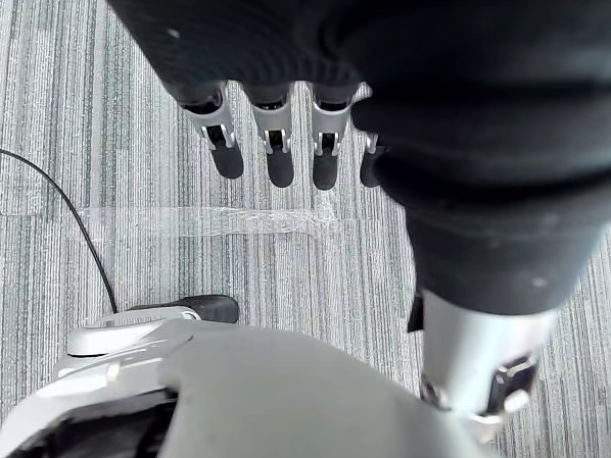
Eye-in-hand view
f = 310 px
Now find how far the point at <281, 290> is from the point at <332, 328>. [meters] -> about 0.137 m
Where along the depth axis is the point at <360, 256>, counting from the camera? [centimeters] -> about 68.2 cm
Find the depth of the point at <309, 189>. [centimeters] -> about 67.3 cm
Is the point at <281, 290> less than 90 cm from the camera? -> yes
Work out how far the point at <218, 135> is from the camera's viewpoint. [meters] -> about 0.143 m
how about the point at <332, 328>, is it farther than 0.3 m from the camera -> yes
